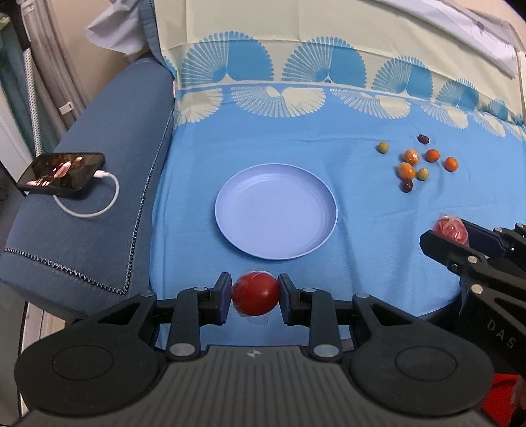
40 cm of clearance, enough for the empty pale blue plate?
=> Yes
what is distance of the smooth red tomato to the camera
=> 12.7 cm
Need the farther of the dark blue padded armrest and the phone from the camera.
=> The dark blue padded armrest
